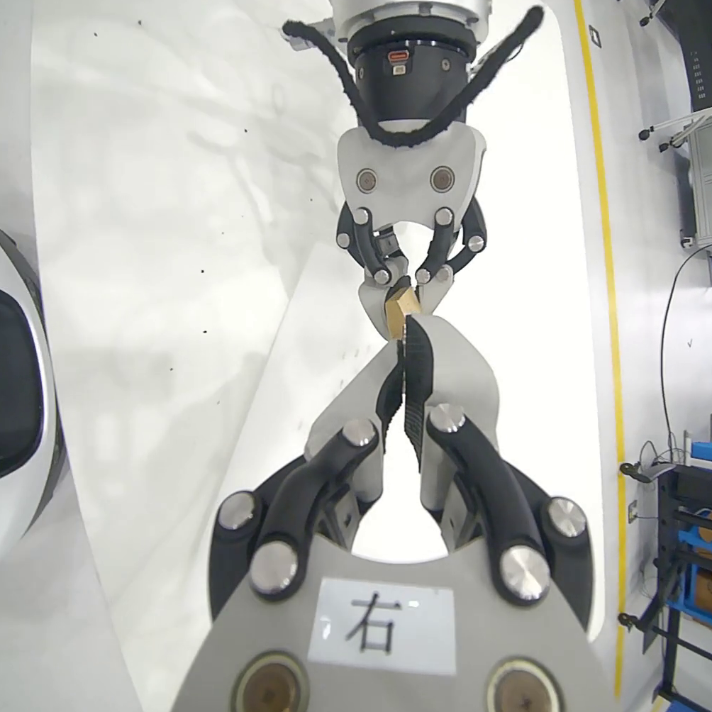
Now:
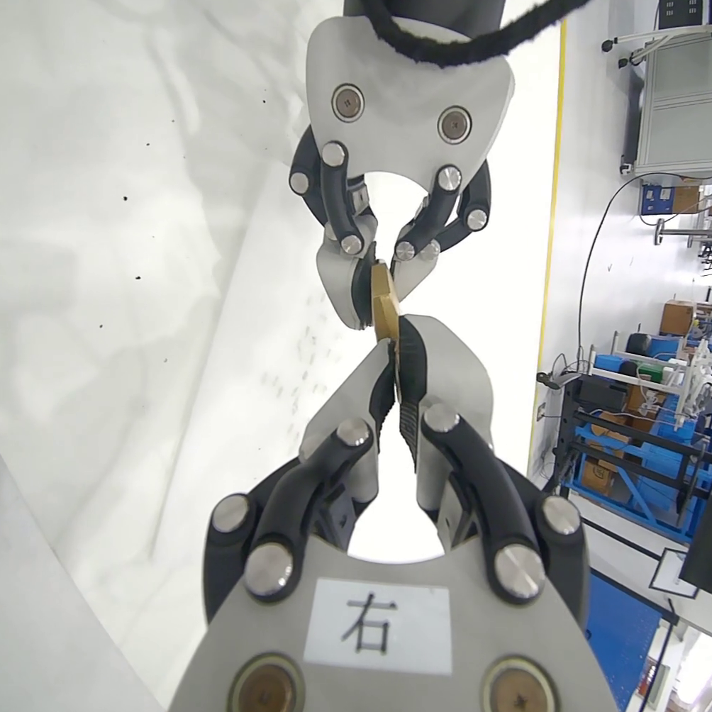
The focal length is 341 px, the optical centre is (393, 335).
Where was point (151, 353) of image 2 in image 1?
[208, 394]
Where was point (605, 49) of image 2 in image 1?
[642, 138]
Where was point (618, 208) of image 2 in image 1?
[686, 281]
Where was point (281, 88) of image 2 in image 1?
[325, 190]
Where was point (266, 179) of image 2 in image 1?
[310, 255]
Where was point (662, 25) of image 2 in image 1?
[696, 107]
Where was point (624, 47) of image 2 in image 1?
[662, 133]
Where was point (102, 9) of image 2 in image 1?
[197, 142]
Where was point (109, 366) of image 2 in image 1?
[174, 402]
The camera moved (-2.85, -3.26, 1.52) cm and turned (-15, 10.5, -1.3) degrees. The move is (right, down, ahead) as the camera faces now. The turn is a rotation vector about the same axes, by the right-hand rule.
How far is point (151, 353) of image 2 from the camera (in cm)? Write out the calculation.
In image 1: (208, 394)
Lens distortion: too large to triangulate
Depth: about 20.4 cm
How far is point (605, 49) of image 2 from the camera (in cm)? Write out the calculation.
In image 1: (642, 138)
Lens distortion: too large to triangulate
Depth: about 200.6 cm
